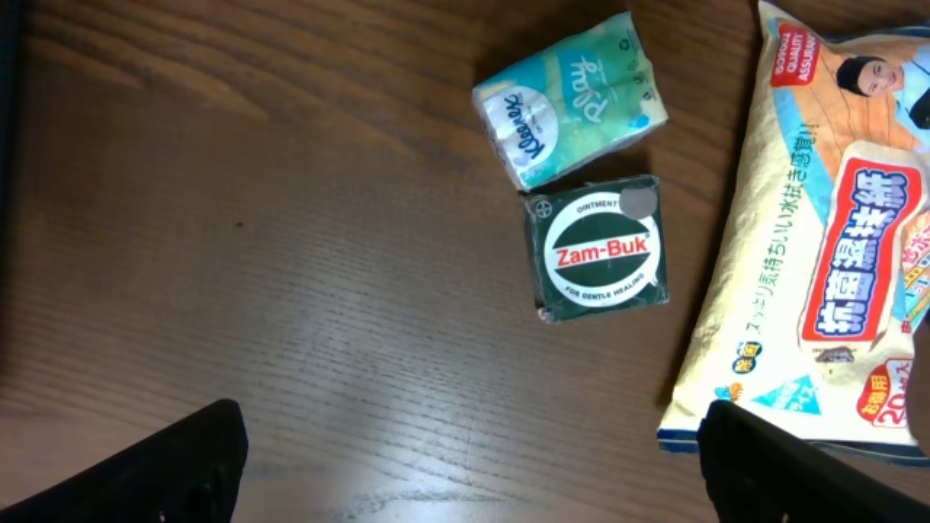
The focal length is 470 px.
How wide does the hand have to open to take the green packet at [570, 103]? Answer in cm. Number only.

5.1

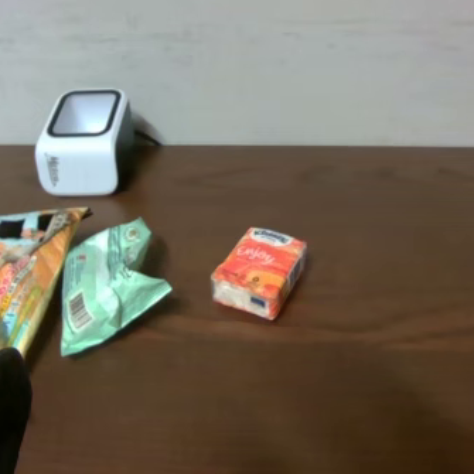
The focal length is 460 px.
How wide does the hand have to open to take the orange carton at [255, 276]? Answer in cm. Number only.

5.5

